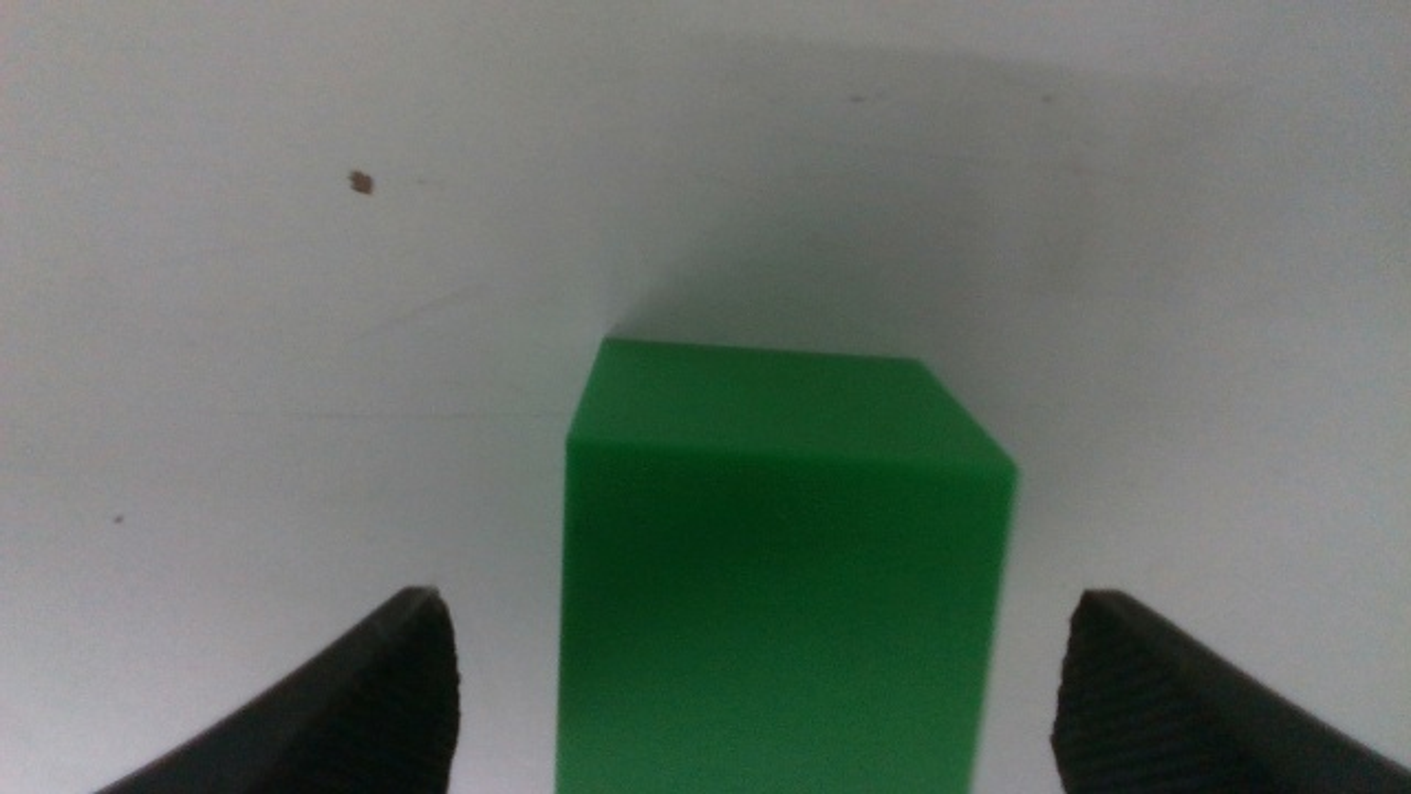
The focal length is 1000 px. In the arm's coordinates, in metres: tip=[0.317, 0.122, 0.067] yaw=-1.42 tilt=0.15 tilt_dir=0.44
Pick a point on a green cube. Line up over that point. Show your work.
Green cube: at (783, 563)
Where the gripper would land: (761, 651)
Offset right in the picture ~ 0.003 m
Offset up in the picture ~ 0.012 m
Picture right, in the arm's axes = (cos(yaw), sin(yaw)) = (cos(-1.42), sin(-1.42)) = (0.150, -0.989)
Picture up, in the arm's axes = (-sin(yaw), cos(yaw)) = (0.989, 0.150)
Move = offset right * picture right + offset up * picture up = 0.003 * (0.150, -0.989) + 0.012 * (0.989, 0.150) = (0.012, -0.001) m
Target = tip + move = (0.317, 0.122) + (0.012, -0.001) = (0.329, 0.121) m
Distance to move = sqrt(0.012**2 + (-0.001)**2) = 0.012 m
Lined up already (within 0.02 m)? 0.012 < 0.02, so yes
